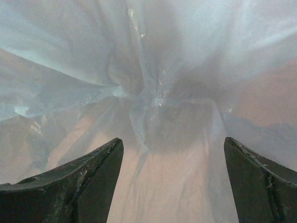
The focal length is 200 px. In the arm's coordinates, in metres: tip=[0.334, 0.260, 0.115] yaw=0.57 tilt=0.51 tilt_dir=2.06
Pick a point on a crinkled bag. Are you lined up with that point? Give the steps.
Crinkled bag: pixel (167, 69)
Going straight down, the gripper lands at: (171, 101)
Gap right in the picture ≈ -0.004 m
Gap up in the picture ≈ 0.037 m
Picture right, in the arm's axes = (cos(yaw), sin(yaw)) = (cos(0.57), sin(0.57)) = (0.842, 0.540)
Picture up, in the arm's axes = (-sin(yaw), cos(yaw)) = (-0.540, 0.842)
Move = gap right × picture right + gap up × picture up = -0.004 × (0.842, 0.540) + 0.037 × (-0.540, 0.842) = (-0.023, 0.029) m
Target = tip + move = (0.334, 0.260) + (-0.023, 0.029) = (0.311, 0.289) m
Length of the move = √((-0.023)² + 0.029²) = 0.037 m
Lined up (within 0.02 m)? 0.037 ≥ 0.02, so no
